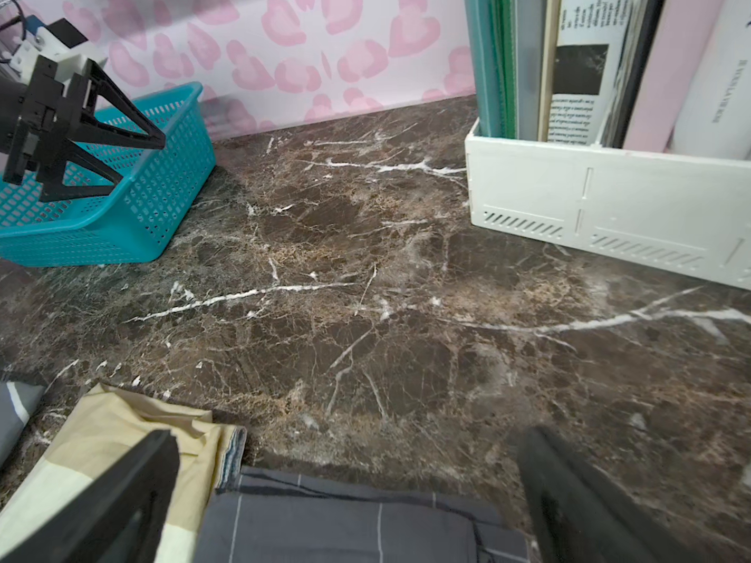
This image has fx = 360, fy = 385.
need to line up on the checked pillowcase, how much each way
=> left: 7 mm, then down: 159 mm
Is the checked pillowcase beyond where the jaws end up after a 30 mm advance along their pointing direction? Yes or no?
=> yes
